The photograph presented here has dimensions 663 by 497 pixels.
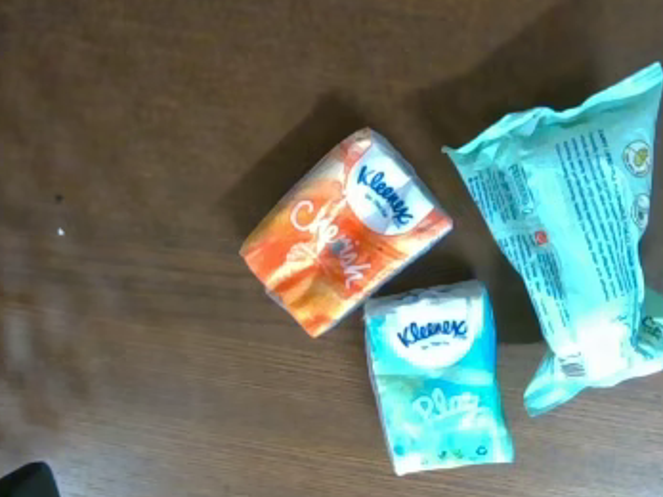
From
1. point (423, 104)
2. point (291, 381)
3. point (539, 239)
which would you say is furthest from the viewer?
point (291, 381)

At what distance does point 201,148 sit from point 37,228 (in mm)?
88

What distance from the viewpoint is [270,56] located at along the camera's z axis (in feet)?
0.890

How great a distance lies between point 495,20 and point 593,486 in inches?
8.44

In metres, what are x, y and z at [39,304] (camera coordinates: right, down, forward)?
(-0.139, 0.027, 0.303)

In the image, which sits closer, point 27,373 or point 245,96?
point 245,96

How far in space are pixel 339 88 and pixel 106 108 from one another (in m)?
0.105

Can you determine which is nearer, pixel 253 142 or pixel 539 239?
pixel 539 239

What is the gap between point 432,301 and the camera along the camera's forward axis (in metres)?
0.249

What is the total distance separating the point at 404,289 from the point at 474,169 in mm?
67

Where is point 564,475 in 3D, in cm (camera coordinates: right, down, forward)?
(10.9, 10.6, 27.9)

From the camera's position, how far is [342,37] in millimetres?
266

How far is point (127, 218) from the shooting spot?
0.291 m

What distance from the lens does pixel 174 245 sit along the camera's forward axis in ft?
0.949

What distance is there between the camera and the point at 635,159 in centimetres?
21.7

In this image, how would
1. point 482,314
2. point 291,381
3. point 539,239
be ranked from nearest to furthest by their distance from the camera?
point 539,239 → point 482,314 → point 291,381

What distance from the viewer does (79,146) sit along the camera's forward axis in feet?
0.948

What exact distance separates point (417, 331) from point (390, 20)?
0.427ft

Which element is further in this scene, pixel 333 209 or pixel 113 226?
pixel 113 226

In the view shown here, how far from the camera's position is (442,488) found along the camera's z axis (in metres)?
0.289

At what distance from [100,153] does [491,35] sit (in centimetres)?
17.9

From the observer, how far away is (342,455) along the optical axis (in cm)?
29.3

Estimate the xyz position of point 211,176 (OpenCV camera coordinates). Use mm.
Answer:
(-53, -32, 282)
